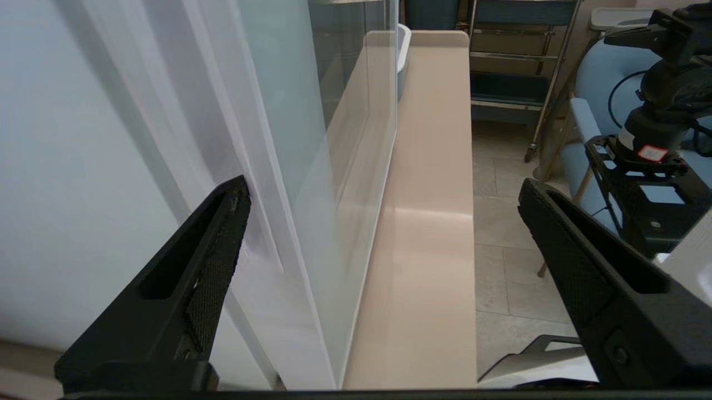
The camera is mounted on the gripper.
From the camera, how far is the spot at <235, 188>, in inches?
Answer: 4.3
How much distance lies between the spot at <505, 336> and the spot at <381, 337>, point to point, in inches?
Answer: 47.6
Looking at this photo, what's the depth of the spot at <495, 44>, in inches?
Answer: 93.5
Can you tell if the spot at <550, 131> is more than 200 inches away from the camera?
Answer: No
Looking at this photo, is the spot at <264, 235> or the spot at <240, 93> farther from where the picture was taken?
Answer: spot at <264, 235>
Not the pixel distance, the real one: how far is the spot at <495, 44> from the spot at <240, 93>, in inches?
Answer: 104.9
Which would the camera see as farther away: the spot at <381, 337> or the spot at <505, 336>?
Answer: spot at <505, 336>
